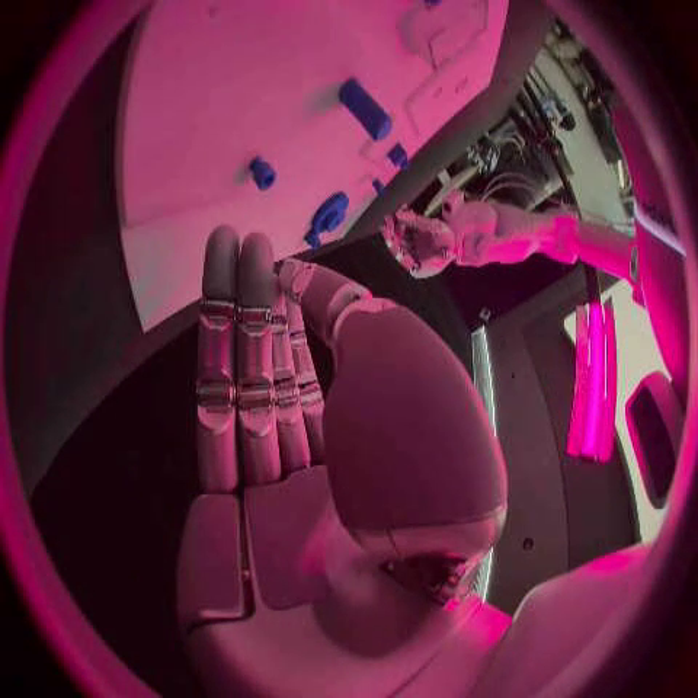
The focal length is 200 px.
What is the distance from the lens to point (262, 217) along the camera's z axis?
0.160 metres

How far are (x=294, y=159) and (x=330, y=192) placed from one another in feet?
0.318

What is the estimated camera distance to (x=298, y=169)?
0.141m

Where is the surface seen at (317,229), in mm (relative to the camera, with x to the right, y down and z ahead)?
(-36, -133, 252)

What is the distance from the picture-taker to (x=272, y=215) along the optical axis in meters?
0.170

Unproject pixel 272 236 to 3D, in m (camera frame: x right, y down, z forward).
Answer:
(-0.081, -0.103, 0.202)

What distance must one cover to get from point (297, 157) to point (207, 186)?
76 mm

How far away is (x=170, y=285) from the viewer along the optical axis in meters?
0.121

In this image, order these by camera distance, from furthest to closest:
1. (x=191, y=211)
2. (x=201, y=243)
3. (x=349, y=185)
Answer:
1. (x=349, y=185)
2. (x=201, y=243)
3. (x=191, y=211)

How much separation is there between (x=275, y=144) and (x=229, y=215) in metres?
0.056

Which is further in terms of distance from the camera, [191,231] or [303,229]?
[303,229]

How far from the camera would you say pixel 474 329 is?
2.550 m

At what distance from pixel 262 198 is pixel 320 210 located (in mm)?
106

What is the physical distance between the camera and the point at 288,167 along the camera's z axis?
0.132 metres

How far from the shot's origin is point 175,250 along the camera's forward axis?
10.2 cm

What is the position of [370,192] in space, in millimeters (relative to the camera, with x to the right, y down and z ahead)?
(47, -220, 302)

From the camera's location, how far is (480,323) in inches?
96.96

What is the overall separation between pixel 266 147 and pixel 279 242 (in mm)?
130

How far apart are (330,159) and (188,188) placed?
13.6 centimetres

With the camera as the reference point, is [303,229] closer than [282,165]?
No

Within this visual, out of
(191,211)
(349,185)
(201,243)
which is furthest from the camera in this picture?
(349,185)

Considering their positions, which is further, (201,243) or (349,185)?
(349,185)

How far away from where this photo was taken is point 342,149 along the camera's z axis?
0.156 metres
